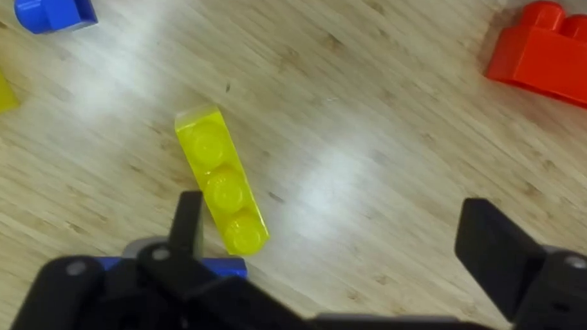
Query: Compute the depth of the low yellow block located at (224, 183) in camera coordinates. Answer in a sentence.
Result: Its depth is about 28.2 cm.
Query: The spot at pixel (265, 66) is how far from the camera? Answer in a sentence.
Result: The depth is 32.6 cm.
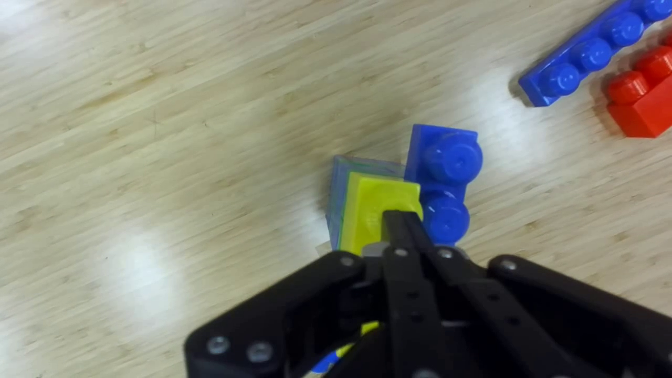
Query: Compute the depth of the blue brick located at (454, 157) in camera coordinates. Answer in a sentence.
Result: Its depth is about 19.9 cm.
Query: The yellow block located at (361, 205) is how far from the camera? Answer in a sentence.
Result: The depth is 19.1 cm.
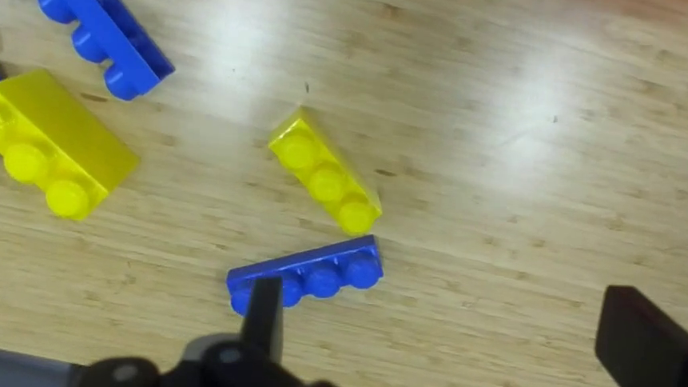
Query: Compute the depth of the spot at pixel (233, 320) in camera coordinates. Answer in a sentence.
Result: Its depth is about 50.1 cm.
Query: The four-stud blue brick located at (317, 268) is how far from the camera? Answer in a sentence.
Result: The depth is 45.7 cm.
